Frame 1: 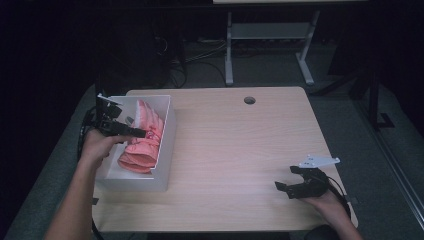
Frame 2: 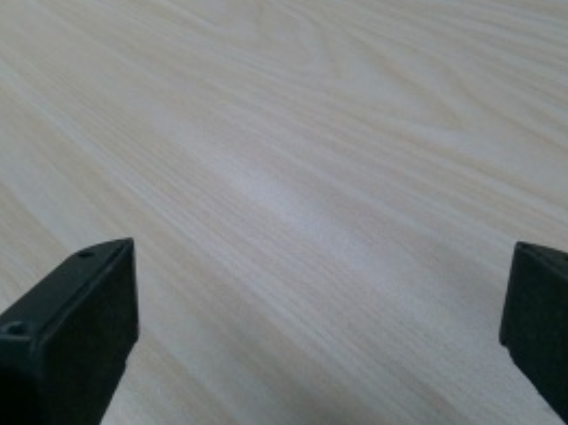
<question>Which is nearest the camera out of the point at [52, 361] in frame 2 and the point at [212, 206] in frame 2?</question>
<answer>Pretty sure it's the point at [52, 361] in frame 2.</answer>
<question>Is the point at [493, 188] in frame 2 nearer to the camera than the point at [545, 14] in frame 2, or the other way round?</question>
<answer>It's the point at [493, 188] in frame 2.</answer>
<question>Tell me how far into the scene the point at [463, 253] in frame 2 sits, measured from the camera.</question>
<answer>The point at [463, 253] in frame 2 sits about 15.3 cm away.</answer>
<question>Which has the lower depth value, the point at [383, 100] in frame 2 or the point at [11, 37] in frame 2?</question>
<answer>The point at [383, 100] in frame 2 is closer.</answer>
